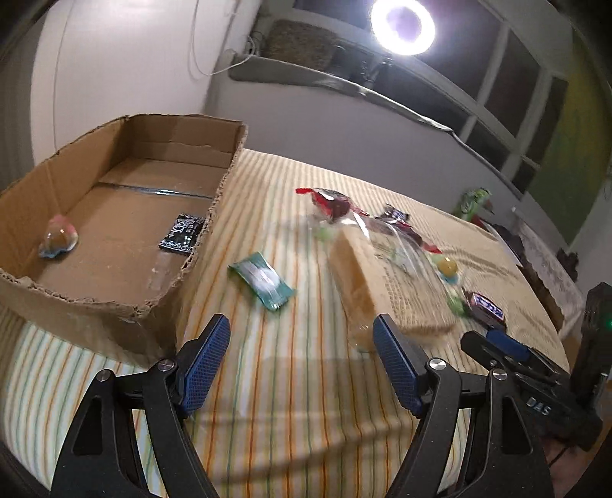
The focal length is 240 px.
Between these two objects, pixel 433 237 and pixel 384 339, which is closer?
pixel 384 339

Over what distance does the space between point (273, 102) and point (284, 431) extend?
75.9 cm

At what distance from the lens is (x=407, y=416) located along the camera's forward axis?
0.109 meters

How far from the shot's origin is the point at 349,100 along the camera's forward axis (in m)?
0.610

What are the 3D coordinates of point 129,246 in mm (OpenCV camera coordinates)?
(-122, -6, 136)

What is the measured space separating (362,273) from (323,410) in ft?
0.273

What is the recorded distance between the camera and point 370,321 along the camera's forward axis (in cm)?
12.4

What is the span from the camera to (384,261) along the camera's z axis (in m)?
0.158

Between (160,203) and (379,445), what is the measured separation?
0.791 ft

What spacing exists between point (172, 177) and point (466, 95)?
190.8 centimetres

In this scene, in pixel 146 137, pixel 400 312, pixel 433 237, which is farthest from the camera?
pixel 433 237

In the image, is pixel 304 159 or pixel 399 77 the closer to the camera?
pixel 304 159

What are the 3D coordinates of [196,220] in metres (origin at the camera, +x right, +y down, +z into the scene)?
(-0.084, -0.028, 0.175)

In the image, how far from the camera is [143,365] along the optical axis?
0.088 metres

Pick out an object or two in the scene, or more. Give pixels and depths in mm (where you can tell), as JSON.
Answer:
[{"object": "green packet", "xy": [262, 279], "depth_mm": 152}, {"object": "pink sweet", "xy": [59, 237]}, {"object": "box", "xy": [214, 199]}, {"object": "black packet", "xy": [181, 233], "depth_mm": 159}, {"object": "clear-wrapped bread", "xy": [378, 283]}]

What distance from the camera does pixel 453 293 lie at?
0.726ft

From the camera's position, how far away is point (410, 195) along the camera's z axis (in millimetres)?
849

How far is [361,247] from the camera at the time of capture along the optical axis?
0.160 meters
